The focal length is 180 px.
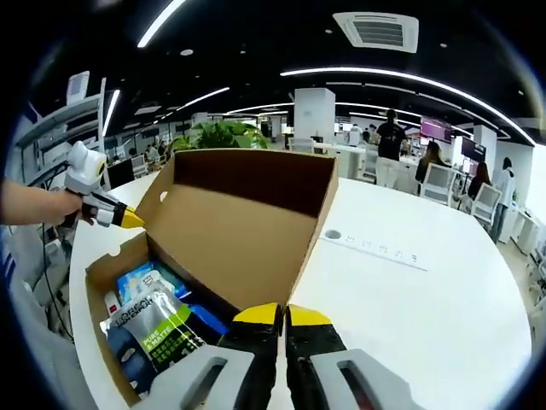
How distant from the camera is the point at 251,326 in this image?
79mm

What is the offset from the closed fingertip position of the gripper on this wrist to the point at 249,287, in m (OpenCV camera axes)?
(-0.042, 0.011, 0.038)

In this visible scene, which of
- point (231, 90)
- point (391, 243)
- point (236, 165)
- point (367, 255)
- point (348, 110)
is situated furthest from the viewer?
point (348, 110)

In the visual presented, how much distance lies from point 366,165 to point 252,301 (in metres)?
3.027

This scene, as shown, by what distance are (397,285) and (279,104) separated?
20.419 feet

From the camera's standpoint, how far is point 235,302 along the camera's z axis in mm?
159

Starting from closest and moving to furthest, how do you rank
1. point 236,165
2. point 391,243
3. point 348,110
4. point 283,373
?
point 283,373
point 236,165
point 391,243
point 348,110

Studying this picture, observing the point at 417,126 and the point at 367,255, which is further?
the point at 417,126

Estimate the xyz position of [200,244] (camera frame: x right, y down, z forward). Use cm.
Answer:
(-10.3, 3.2, 21.3)

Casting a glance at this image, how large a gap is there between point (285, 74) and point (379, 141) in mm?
2790

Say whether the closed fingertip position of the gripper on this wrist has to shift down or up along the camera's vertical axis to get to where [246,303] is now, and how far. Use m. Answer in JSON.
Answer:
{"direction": "down", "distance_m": 0.024}

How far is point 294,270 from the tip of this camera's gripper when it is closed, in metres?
0.037

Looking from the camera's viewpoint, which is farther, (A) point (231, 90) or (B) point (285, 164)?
(A) point (231, 90)

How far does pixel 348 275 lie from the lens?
30.4cm

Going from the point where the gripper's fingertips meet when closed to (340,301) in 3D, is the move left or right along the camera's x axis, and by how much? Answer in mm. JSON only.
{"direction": "right", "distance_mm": 84}

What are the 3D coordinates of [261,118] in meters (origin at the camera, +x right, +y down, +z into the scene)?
(-0.658, -3.483, 5.487)

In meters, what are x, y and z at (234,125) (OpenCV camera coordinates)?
(-0.160, -0.323, 0.549)

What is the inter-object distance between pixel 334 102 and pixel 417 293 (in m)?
6.144

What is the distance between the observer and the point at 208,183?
0.264m

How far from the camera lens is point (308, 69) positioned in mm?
2888

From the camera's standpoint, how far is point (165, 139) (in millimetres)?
4967

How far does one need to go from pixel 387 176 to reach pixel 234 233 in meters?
2.736

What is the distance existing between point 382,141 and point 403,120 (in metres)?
4.388

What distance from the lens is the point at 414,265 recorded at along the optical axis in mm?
308

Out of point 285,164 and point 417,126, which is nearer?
point 285,164

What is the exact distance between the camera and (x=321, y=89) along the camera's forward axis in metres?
4.234

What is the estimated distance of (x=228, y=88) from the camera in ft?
13.165
